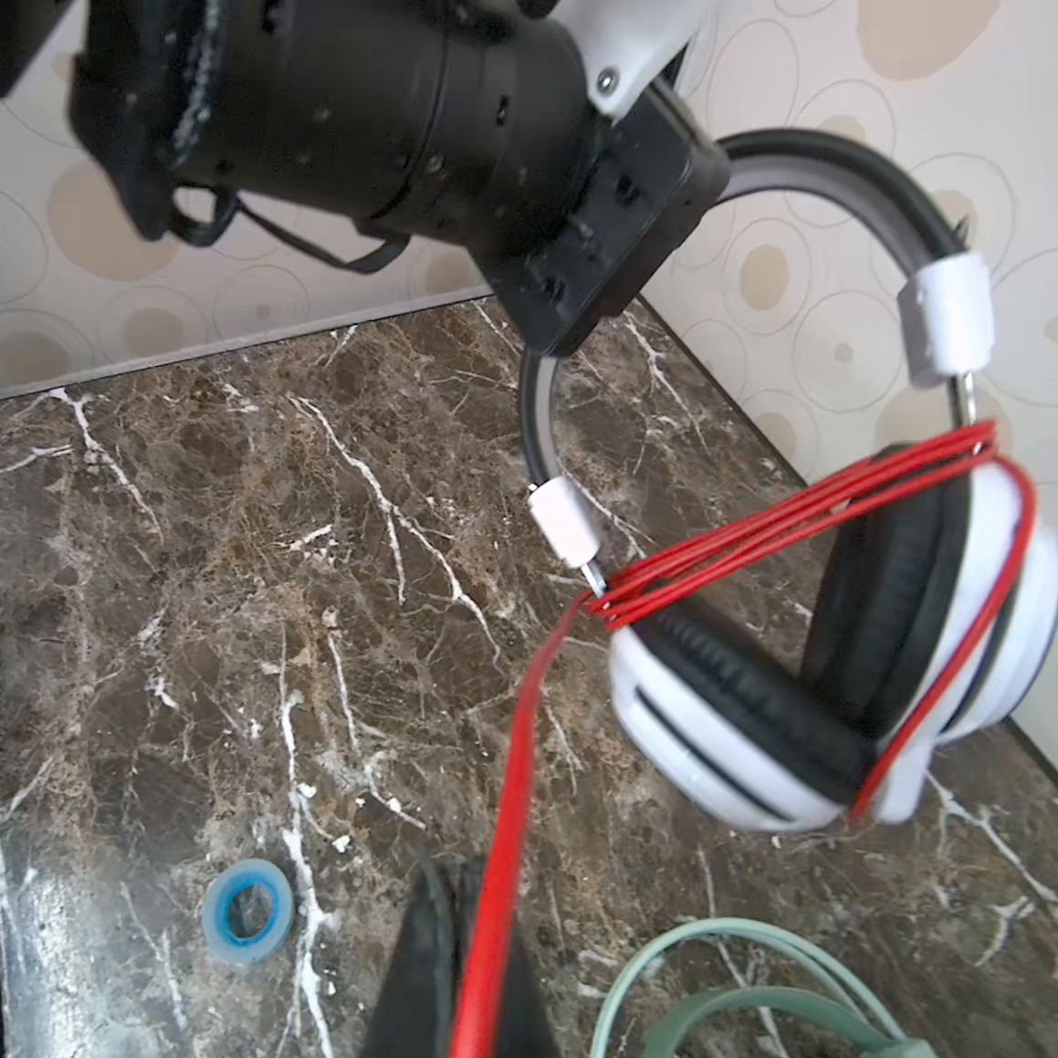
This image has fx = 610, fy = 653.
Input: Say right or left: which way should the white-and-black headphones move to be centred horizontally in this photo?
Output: left
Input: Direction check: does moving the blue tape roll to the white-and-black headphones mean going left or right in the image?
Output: right
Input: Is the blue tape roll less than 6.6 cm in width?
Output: yes
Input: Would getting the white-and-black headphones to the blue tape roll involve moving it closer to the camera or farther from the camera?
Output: farther
